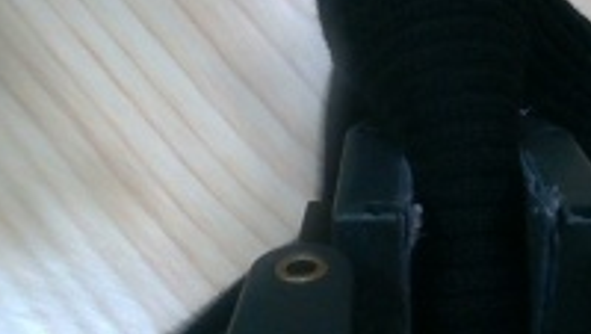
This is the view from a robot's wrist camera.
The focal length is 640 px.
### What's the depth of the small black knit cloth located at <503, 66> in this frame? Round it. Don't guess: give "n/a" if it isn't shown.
The depth of the small black knit cloth located at <503, 66> is 3 inches.

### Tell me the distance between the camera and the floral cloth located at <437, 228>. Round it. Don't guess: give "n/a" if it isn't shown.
n/a

